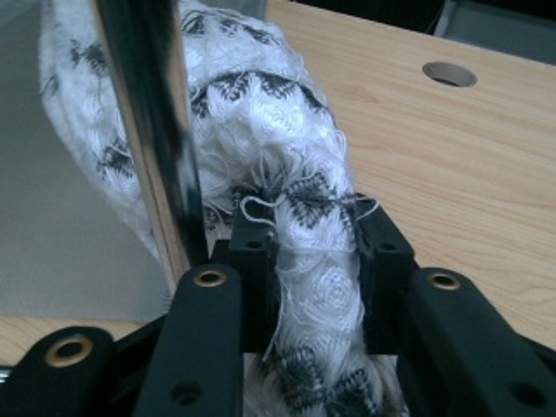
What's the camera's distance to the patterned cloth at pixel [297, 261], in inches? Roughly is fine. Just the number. 3
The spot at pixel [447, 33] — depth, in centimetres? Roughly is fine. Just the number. 141
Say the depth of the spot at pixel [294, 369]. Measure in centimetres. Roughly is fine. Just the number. 8
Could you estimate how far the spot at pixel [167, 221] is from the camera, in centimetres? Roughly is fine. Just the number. 8
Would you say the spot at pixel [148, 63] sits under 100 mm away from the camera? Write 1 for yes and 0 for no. 1
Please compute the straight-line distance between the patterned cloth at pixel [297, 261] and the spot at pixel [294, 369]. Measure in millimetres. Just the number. 22
